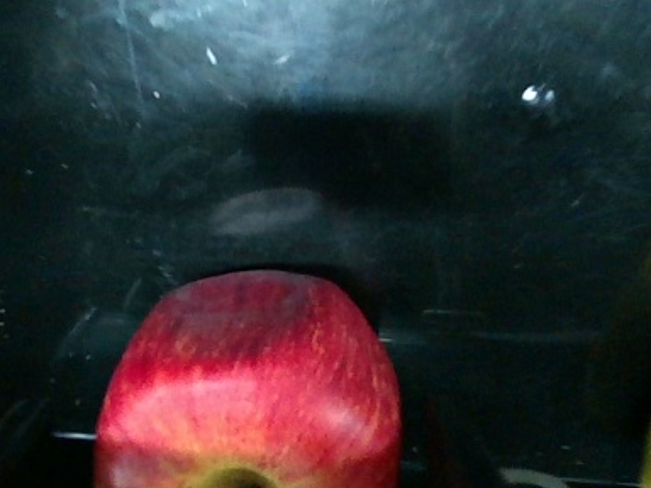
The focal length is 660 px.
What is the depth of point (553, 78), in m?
0.165
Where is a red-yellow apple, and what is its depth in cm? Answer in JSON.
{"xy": [246, 451], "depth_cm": 12.0}
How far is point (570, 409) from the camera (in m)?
0.186
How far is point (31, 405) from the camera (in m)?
0.145
